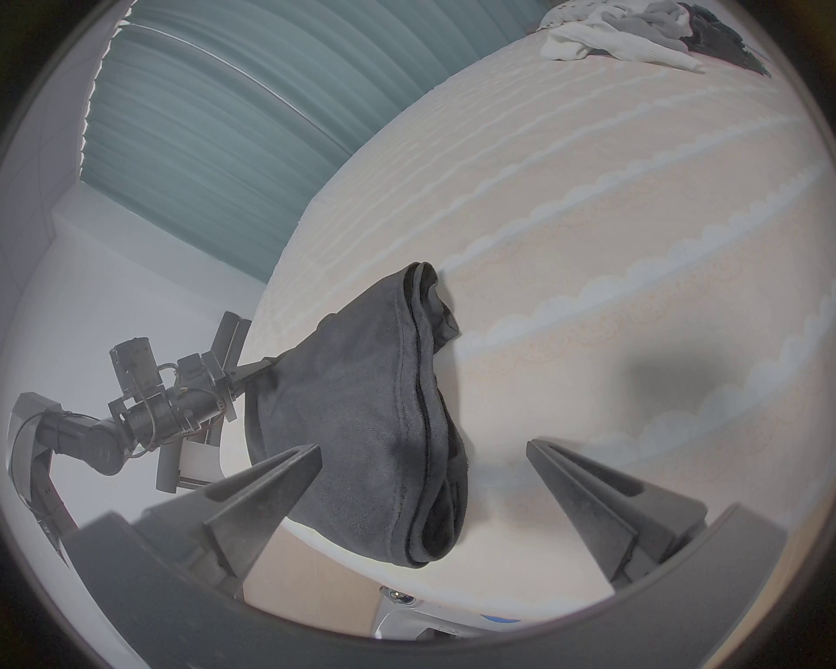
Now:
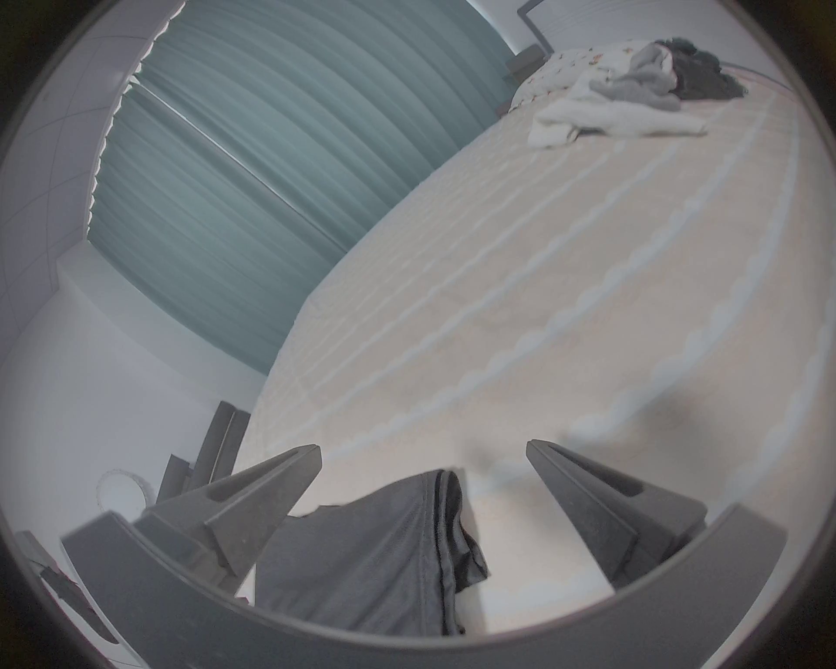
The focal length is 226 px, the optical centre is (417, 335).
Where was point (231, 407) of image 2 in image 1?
[236, 317]
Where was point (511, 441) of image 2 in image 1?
[485, 224]
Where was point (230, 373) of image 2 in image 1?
[234, 284]
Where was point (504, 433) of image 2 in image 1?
[480, 221]
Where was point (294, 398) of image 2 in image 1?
[302, 271]
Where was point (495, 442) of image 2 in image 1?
[473, 228]
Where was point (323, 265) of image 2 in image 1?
[329, 169]
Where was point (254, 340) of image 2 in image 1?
[257, 250]
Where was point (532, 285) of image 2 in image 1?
[516, 140]
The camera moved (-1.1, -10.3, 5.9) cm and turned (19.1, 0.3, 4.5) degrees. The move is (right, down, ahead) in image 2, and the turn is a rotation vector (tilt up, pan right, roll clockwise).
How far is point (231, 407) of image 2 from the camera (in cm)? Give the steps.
Same point in image 1: (236, 317)
Lens distortion: too large to triangulate
Depth ≈ 164.2 cm
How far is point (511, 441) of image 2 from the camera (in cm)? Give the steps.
Same point in image 1: (485, 224)
Lens distortion: too large to triangulate
Depth ≈ 13.2 cm
